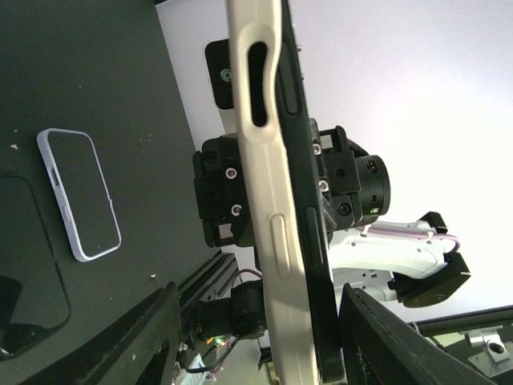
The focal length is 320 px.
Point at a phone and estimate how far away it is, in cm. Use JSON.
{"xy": [68, 151], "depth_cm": 35.5}
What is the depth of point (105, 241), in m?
0.38
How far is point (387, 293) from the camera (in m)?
0.45
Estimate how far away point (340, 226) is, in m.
0.18
